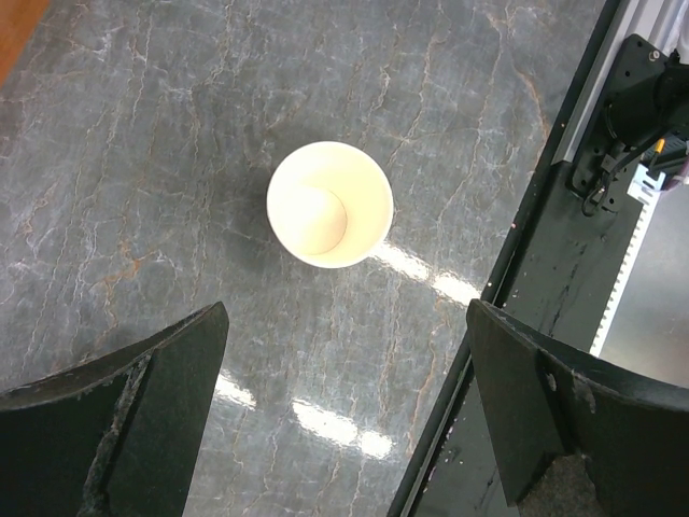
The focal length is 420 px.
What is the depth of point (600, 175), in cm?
44.6
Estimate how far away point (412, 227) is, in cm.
40.5
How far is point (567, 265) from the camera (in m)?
0.443
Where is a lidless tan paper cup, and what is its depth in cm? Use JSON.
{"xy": [331, 210], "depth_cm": 38.2}
